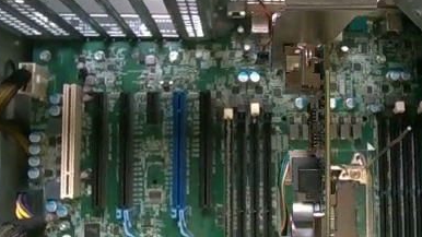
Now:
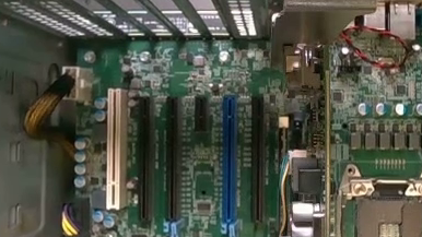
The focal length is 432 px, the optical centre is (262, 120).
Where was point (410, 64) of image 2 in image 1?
[340, 64]
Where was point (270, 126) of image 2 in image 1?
[217, 119]
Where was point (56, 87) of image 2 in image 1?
[13, 78]
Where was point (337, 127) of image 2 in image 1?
[277, 119]
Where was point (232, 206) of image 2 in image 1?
[181, 194]
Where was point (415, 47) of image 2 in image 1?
[344, 48]
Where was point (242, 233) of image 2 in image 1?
[191, 218]
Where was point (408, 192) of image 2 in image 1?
[341, 177]
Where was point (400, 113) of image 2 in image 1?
[333, 106]
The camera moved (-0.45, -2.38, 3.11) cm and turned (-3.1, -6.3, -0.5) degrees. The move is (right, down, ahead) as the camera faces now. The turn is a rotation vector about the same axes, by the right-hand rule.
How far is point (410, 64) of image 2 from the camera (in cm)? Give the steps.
Same point in image 1: (340, 64)
Lens distortion: small
Without the rotation = (340, 64) rotated by (3.1, 6.3, 0.5) degrees = (392, 39)
Shift in y = 39 − 64 = -25 px
Pixels from centre = 39 − 120 = -81 px
Depth = (focal length × move down − pixels from centre × move ahead) ÷ shift = (432 × (-2.38) − (-81) × 3.11) ÷ (-25) = (-1028.16 − (-251.91)) ÷ (-25) = -776.25 ÷ (-25) = 31.1 cm
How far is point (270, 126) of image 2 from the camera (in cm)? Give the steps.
Same point in image 1: (217, 119)
Lens distortion: small
Without the rotation = (217, 119) rotated by (3.1, 6.3, 0.5) degrees = (265, 95)
Shift in y = 95 − 126 = -31 px
Pixels from centre = 95 − 120 = -25 px
Depth = (focal length × move down − pixels from centre × move ahead) ÷ shift = (432 × (-2.38) − (-25) × 3.11) ÷ (-31) = (-1028.16 − (-77.75)) ÷ (-31) = -950.41 ÷ (-31) = 30.7 cm
